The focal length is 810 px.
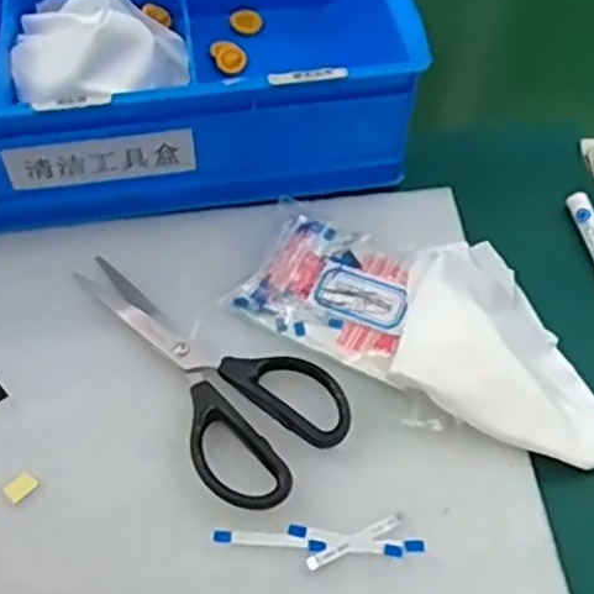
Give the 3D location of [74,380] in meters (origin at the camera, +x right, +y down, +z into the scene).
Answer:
(-0.110, 0.042, 0.395)

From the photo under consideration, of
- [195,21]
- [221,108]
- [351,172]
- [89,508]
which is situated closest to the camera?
[89,508]

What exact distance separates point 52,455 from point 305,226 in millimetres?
174

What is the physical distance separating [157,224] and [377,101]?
0.136 m

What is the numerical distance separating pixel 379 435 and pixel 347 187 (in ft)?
0.498

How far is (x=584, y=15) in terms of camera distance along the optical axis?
851 mm

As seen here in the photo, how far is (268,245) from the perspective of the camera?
1.406 feet

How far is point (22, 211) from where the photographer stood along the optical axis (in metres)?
0.442

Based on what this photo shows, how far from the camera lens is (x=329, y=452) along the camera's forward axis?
0.374 m

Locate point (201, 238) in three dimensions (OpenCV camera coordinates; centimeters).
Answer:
(-5.2, -3.2, 43.5)

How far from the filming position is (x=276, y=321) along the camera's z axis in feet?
1.347

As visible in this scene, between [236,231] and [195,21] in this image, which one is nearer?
[236,231]

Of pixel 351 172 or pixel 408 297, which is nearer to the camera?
pixel 408 297

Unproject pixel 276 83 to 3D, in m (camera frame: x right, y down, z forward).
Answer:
(-0.011, -0.106, 0.397)

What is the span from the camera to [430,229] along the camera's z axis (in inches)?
17.50

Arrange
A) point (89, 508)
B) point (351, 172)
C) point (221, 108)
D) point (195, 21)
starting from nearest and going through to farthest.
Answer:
point (89, 508)
point (221, 108)
point (351, 172)
point (195, 21)

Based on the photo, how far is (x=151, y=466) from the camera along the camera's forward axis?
36.9cm

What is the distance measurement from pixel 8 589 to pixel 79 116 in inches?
8.72

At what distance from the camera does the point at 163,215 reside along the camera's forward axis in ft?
1.490

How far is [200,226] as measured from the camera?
44.1 cm

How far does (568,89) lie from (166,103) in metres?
0.626

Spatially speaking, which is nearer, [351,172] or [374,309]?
[374,309]

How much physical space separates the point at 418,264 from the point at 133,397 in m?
0.158
